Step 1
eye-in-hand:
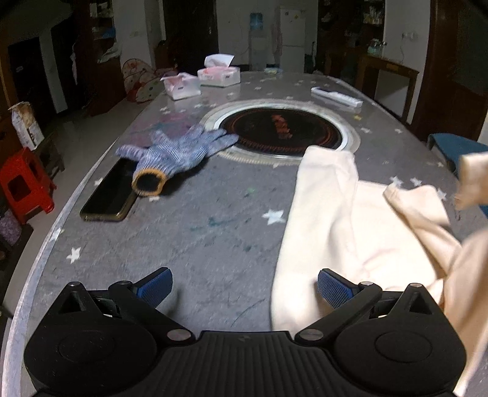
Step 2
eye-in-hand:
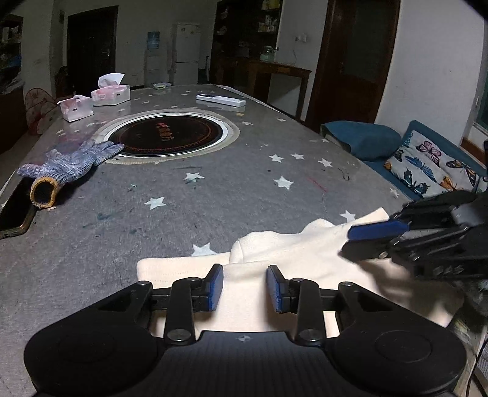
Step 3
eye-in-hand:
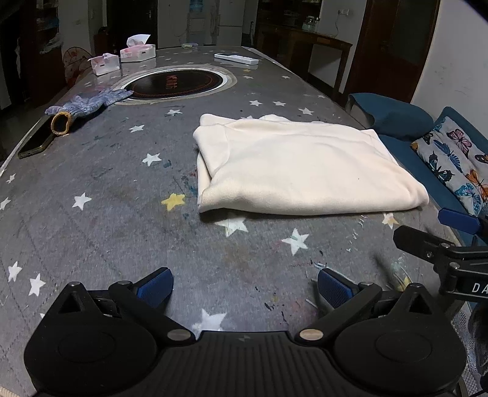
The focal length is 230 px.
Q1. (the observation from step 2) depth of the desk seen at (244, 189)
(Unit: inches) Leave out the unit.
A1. 10.9

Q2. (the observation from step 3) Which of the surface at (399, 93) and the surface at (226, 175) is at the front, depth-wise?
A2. surface at (226, 175)

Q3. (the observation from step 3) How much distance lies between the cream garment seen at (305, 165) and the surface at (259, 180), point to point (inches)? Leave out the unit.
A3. 2.4

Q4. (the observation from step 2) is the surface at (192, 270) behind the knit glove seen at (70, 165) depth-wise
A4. no

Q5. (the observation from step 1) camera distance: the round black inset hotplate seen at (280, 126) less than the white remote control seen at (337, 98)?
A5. yes

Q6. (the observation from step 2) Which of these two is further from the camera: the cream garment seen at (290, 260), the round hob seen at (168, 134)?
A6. round hob

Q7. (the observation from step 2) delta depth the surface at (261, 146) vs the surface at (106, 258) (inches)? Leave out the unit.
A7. 8.5

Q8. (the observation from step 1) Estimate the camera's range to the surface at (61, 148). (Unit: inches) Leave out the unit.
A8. 80.7

